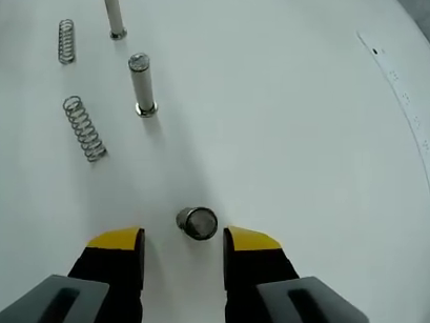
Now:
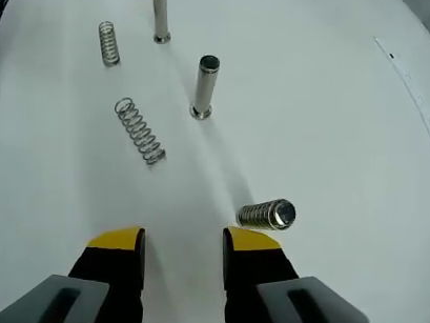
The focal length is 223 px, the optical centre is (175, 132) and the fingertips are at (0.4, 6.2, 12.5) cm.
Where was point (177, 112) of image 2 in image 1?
[125, 109]
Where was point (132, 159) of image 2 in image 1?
[79, 157]
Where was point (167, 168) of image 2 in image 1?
[113, 166]
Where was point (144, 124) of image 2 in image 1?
[89, 122]
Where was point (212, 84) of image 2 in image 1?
[149, 82]
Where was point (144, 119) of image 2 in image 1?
[90, 117]
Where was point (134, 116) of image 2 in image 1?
[80, 114]
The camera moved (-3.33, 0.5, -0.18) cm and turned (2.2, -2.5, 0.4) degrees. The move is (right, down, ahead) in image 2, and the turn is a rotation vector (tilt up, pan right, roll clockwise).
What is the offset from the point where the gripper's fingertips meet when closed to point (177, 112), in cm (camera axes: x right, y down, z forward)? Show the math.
Match in image 1: (125, 109)
Lens distortion: small
With the camera's turn undone = (125, 109) rotated by (-2.2, 2.5, -0.4) degrees = (135, 118)
Disparity in x = 135 - 177 = -42 px
Pixels from centre = 135 - 175 = -40 px
Depth = (focal length * move right - pixels from centre * move ahead) / disparity = (223 * (-3.33) - (-40) * (-0.18)) / (-42) = (-742.59 - 7.2) / (-42) = -749.79 / (-42) = 17.9 cm
Right of the camera = (x - centre x) * depth / focal length = (177 - 175) * 17.9 / 223 = 0.2 cm
Down from the camera = (y - centre y) * depth / focal length = (112 - 132) * 17.9 / 223 = -1.6 cm
Offset = (right, down, depth) - fingertips = (0.2, -1.6, 17.9) - (0.4, 6.2, 12.5) = (-0.2, -7.8, 5.4) cm
Between the fingers? no
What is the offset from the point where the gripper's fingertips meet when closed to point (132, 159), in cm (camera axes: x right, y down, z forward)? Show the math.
Match in image 1: (79, 157)
Lens distortion: too large to triangulate
Estimated depth ~ 15.6 cm
Right of the camera = (x - centre x) * depth / focal length = (132 - 175) * 15.6 / 223 = -3.0 cm
Down from the camera = (y - centre y) * depth / focal length = (159 - 132) * 15.6 / 223 = 1.9 cm
Offset = (right, down, depth) - fingertips = (-3.0, 1.9, 15.6) - (0.4, 6.2, 12.5) = (-3.4, -4.3, 3.1) cm
Between the fingers? no
